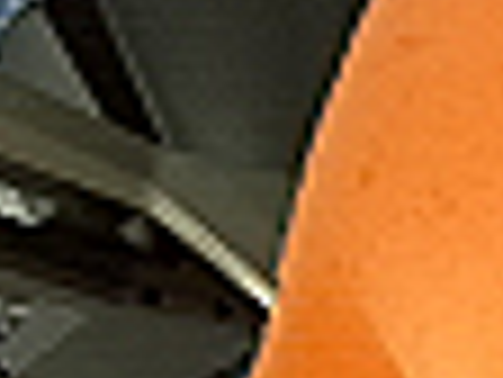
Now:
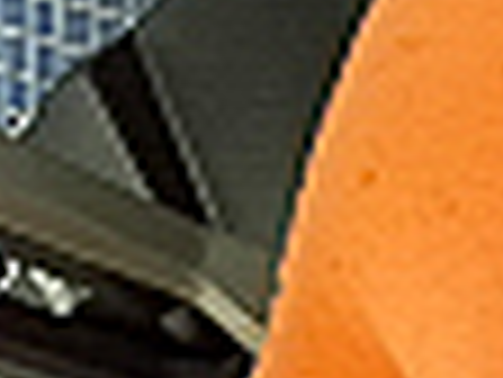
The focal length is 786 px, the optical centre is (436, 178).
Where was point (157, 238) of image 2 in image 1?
[113, 155]
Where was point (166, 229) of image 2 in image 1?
[122, 148]
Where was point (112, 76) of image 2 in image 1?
[66, 11]
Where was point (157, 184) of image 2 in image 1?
[109, 105]
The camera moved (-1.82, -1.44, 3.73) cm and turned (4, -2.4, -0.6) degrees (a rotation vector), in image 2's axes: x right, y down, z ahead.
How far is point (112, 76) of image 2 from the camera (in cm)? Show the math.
Match in image 1: (66, 11)
Lens distortion: small
With the camera's turn undone = (66, 11) rotated by (-4, 2.4, 0.6) degrees = (111, 67)
Parallax in y = 67 - 76 = -9 px, too small to triangulate
Estimated depth ≈ 53.5 cm
